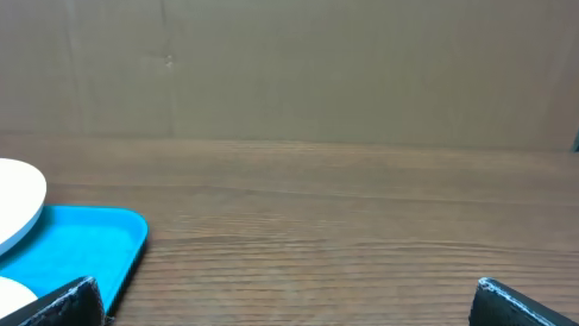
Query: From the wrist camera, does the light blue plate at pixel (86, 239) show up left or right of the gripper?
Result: left
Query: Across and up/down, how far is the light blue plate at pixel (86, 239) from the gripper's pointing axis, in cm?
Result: 20.3 to the left; 16.7 down
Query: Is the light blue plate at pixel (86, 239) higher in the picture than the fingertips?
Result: yes
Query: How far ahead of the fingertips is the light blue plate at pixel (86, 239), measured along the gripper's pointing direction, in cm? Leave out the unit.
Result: 24.6
